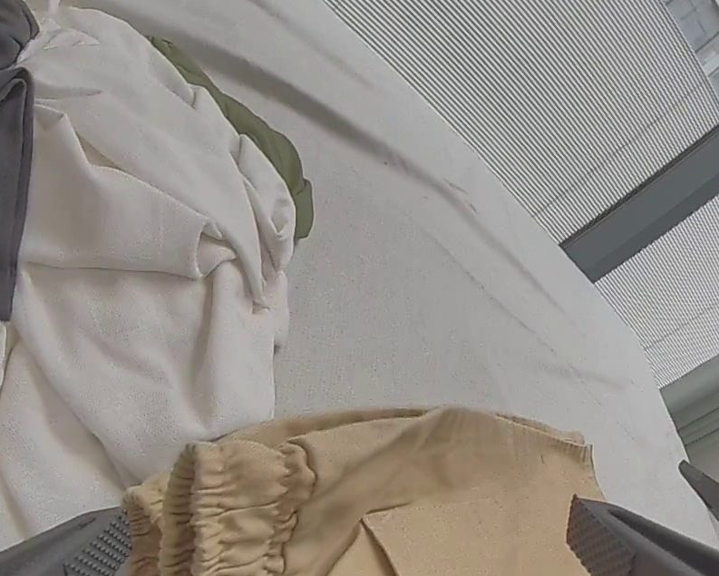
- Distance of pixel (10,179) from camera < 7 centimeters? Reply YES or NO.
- NO.
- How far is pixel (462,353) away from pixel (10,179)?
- 33.7 centimeters.
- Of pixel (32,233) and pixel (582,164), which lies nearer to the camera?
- Pixel (32,233).
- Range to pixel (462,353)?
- 38.4 centimeters.
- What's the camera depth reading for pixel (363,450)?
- 13.1 centimeters.
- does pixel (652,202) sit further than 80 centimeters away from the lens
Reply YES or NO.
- YES.
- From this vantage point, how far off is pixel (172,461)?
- 13.2 centimeters.
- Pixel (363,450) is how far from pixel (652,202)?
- 140.5 centimeters.
